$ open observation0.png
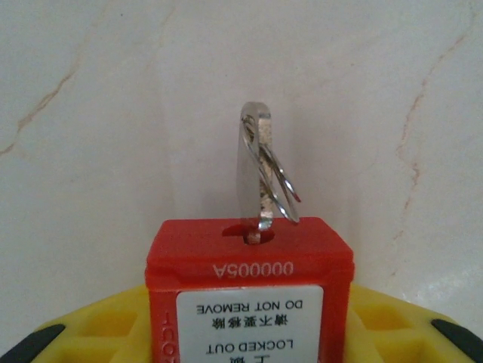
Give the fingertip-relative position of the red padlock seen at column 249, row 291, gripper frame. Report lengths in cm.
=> 0.0 cm right, 2.7 cm up and 2.6 cm back
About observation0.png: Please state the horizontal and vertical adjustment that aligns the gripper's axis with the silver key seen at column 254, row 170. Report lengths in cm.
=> 0.1 cm right and 4.5 cm up
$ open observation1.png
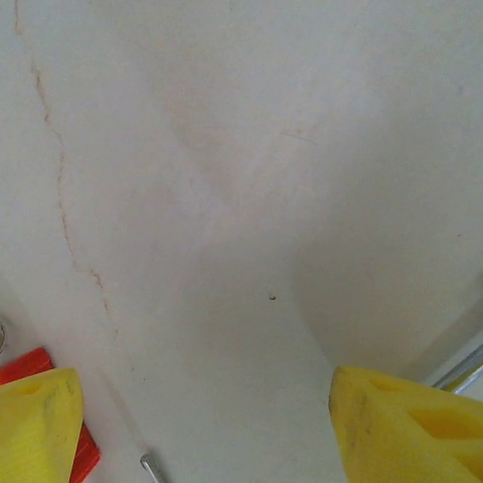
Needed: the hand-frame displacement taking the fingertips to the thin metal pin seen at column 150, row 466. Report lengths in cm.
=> 1.7 cm left, 5.0 cm down and 1.4 cm forward
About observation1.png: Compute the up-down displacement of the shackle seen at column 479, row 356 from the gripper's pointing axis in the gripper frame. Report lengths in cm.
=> 1.0 cm up
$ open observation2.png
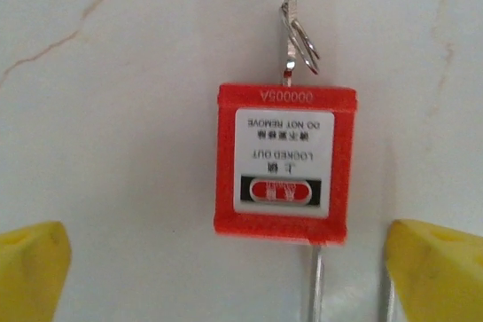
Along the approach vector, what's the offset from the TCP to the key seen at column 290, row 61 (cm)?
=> 3.9 cm
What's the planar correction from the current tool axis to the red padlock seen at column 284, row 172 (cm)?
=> 1.6 cm right and 1.3 cm up
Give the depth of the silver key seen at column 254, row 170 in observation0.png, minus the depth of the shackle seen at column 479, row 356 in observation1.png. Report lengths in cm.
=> -2.3 cm
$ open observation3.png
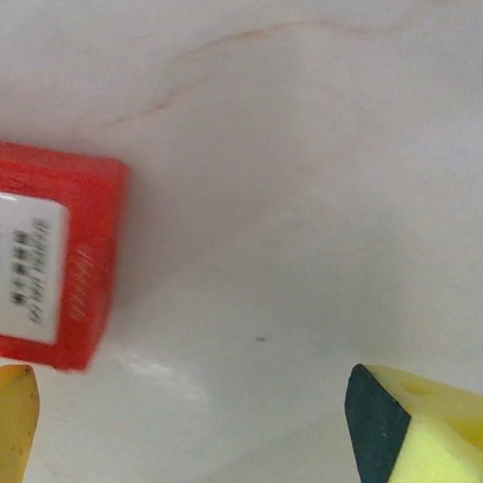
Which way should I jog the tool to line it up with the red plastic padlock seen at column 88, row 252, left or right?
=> left
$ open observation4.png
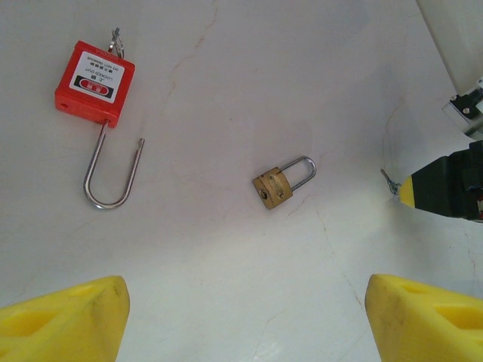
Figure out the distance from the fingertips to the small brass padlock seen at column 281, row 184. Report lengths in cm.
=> 16.9 cm
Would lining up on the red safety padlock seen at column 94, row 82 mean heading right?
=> no
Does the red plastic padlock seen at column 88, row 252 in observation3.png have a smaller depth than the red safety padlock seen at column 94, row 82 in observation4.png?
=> yes
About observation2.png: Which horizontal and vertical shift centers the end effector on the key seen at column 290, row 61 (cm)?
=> 2.0 cm right and 3.7 cm up
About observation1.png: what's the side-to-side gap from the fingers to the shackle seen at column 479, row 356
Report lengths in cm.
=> 6.2 cm right
